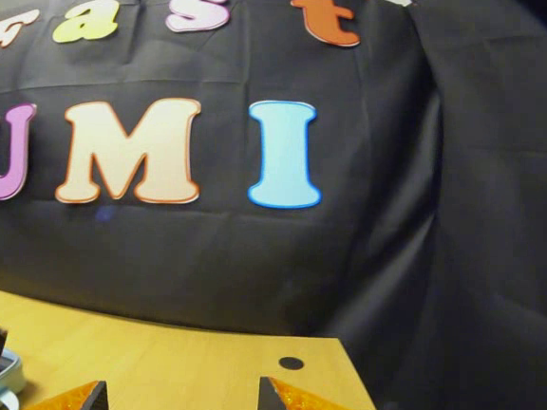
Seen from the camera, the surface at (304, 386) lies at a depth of 52 cm.
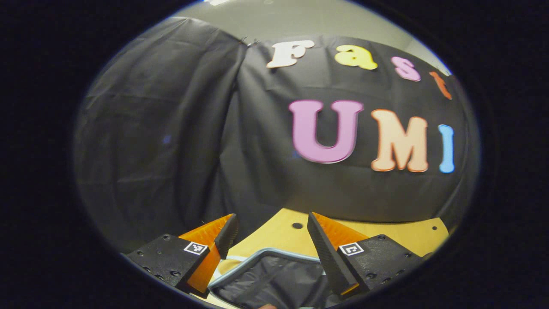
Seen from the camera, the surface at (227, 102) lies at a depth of 64 cm.
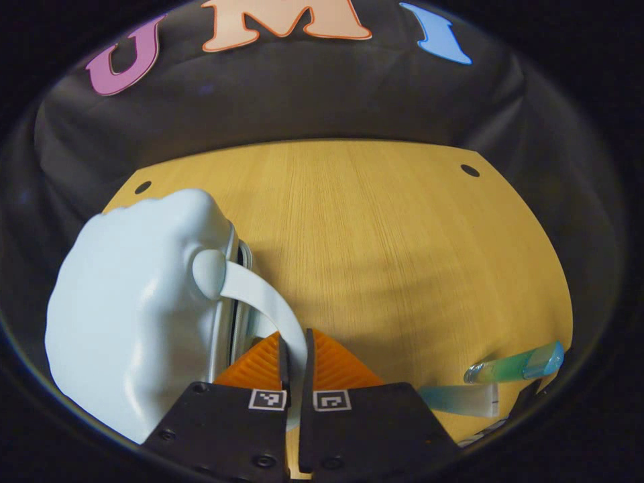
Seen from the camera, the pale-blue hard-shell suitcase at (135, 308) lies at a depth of 8 cm.
